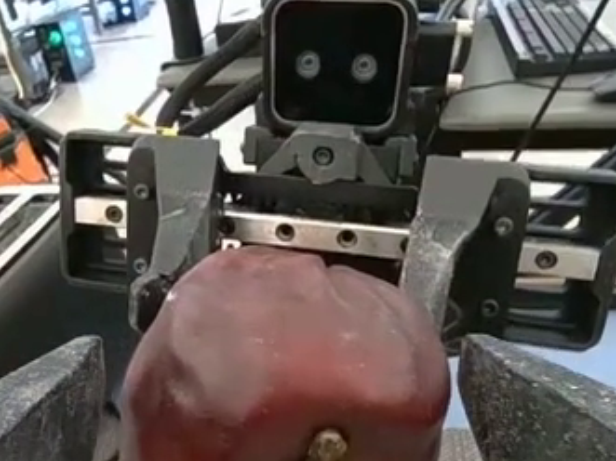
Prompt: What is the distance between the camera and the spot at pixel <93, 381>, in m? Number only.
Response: 0.095

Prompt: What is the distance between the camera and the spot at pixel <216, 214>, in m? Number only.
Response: 0.191

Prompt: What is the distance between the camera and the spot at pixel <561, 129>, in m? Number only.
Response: 0.811

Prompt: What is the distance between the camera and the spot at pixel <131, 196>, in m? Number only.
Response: 0.195

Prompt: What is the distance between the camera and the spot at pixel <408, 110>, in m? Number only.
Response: 0.221

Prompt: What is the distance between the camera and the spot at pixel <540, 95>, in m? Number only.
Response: 0.879

